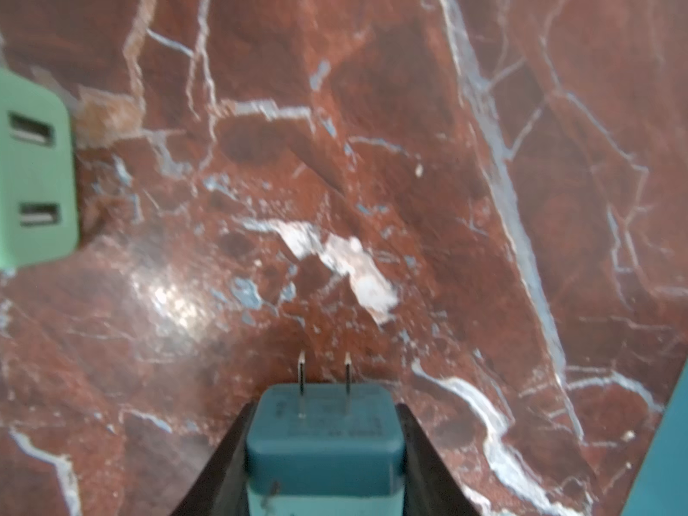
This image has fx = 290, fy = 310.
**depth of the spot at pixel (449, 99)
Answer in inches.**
3.6 inches

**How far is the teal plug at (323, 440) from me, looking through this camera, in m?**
0.071 metres

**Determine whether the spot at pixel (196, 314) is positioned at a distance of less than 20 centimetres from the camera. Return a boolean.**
true

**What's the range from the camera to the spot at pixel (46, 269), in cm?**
8.0 centimetres

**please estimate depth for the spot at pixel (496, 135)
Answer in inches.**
3.7 inches

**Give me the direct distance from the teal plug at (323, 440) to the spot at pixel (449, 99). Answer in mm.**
97 millimetres

